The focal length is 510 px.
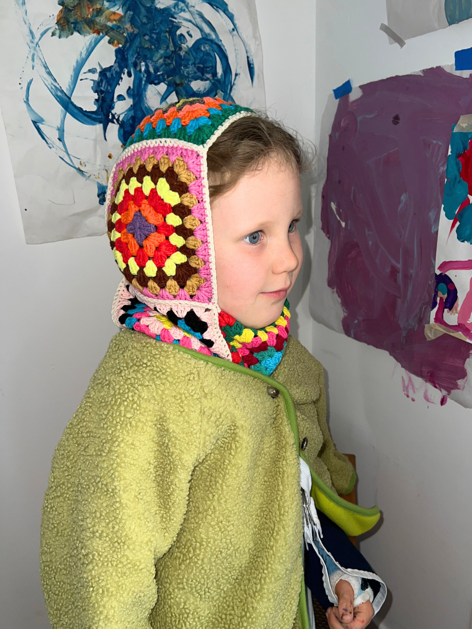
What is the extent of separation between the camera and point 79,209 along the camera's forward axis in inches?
41.4

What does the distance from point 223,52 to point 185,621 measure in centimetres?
108

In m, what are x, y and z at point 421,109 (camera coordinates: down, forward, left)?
(-0.36, 0.88, -0.32)

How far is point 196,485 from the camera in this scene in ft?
2.49

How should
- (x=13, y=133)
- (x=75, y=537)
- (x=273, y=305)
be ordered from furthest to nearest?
(x=13, y=133)
(x=273, y=305)
(x=75, y=537)

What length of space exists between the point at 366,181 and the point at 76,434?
74cm

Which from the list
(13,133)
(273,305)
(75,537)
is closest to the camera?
(75,537)

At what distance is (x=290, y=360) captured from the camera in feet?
3.34

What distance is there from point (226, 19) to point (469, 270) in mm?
731

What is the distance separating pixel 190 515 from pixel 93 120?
0.76 metres

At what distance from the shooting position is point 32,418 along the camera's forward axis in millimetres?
1124

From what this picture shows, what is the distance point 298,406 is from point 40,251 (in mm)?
621

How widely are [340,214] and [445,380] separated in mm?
432

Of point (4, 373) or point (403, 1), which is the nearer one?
point (403, 1)

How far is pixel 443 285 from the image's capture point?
2.95 feet

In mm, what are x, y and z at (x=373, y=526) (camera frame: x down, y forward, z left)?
(468, 1115, -304)

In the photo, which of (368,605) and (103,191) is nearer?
(368,605)

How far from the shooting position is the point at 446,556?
1014 mm

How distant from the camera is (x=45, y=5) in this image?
0.92 metres

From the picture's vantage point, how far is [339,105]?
112cm

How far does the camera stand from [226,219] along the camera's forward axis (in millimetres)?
707

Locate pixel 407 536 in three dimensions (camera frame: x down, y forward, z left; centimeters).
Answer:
(49, 112, -38)
